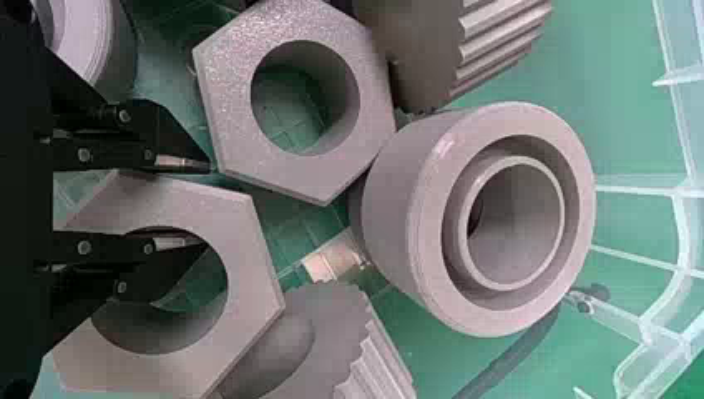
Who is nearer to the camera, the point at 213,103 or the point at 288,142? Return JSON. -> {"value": "point at 213,103"}
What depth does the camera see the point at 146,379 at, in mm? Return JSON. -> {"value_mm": 166}
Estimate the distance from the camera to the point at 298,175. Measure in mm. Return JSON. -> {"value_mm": 189}
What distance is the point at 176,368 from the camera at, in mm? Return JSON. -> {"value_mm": 168}
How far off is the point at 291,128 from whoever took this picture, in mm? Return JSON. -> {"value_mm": 235}
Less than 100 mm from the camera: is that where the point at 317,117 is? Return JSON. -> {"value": false}
